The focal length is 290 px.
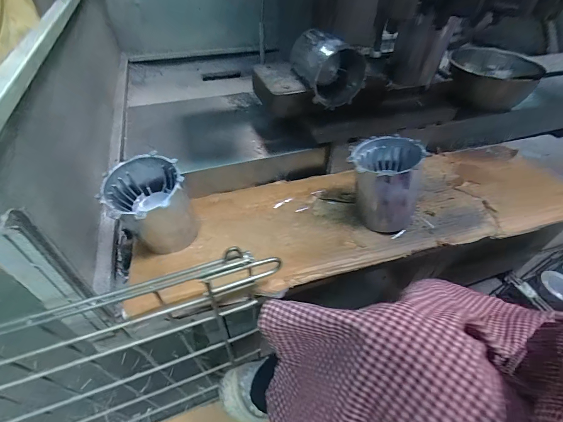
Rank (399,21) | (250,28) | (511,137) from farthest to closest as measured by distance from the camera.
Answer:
(250,28) → (511,137) → (399,21)

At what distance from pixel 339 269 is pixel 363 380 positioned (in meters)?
0.152

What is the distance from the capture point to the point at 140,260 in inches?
16.34

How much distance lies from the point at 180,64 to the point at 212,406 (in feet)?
3.405

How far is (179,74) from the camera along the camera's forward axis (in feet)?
3.215

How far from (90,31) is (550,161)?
103.4 cm

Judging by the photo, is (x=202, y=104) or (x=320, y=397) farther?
(x=202, y=104)

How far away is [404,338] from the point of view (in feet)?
0.863

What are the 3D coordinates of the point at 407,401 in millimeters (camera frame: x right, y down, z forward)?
(107, 162, 247)

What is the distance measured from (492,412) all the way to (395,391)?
0.242 feet

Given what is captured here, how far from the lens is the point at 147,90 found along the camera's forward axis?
36.08 inches

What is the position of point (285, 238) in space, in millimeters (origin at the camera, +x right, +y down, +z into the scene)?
(7, 41, 438)

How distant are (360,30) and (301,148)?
352mm

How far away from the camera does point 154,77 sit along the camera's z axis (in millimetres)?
980

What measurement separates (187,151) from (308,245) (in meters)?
0.265

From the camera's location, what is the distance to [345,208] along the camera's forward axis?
1.581 ft

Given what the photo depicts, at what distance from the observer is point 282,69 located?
0.532m

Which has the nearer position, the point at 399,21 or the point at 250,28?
the point at 399,21

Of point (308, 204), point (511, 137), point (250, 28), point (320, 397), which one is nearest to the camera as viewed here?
point (320, 397)

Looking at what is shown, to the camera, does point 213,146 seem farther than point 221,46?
No

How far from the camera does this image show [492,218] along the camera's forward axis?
0.457m

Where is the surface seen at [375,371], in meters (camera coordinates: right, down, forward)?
(0.085, 0.147, 0.265)

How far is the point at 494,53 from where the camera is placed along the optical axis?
616mm
